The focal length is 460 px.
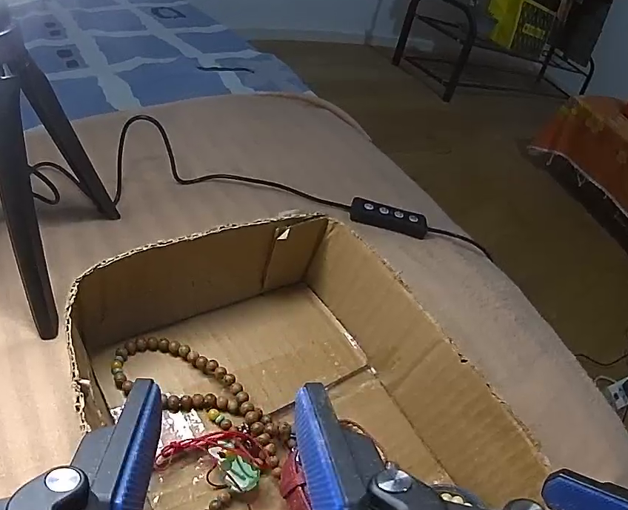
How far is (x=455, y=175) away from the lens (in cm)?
124.9

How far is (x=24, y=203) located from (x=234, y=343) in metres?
0.146

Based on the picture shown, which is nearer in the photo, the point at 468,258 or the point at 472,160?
the point at 468,258

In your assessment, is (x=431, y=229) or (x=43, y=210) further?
(x=431, y=229)

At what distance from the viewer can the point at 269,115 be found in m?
0.495

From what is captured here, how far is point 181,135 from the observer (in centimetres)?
42.1

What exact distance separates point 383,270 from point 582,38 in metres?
2.450

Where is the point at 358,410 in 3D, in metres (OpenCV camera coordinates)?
(0.029, 0.090, 0.257)

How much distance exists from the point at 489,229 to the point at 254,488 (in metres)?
1.018

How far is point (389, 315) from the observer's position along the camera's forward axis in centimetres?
26.6

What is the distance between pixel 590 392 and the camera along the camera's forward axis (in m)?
0.334

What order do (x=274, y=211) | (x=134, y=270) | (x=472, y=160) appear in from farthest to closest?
1. (x=472, y=160)
2. (x=274, y=211)
3. (x=134, y=270)

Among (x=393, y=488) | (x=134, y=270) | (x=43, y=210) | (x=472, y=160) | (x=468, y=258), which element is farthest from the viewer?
(x=472, y=160)

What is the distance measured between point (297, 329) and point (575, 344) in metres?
0.857

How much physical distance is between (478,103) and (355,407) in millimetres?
1801

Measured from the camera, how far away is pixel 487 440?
222mm

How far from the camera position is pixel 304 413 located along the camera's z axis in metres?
0.109

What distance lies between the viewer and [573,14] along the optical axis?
72.19 inches

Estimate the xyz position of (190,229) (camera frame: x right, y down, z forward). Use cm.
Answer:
(-9.3, -2.0, 33.7)

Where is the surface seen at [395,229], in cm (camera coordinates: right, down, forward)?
(7.1, -2.3, 39.5)

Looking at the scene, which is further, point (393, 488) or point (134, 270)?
point (134, 270)

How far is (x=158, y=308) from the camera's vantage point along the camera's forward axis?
24.6 cm

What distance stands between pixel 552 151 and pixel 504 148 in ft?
0.590
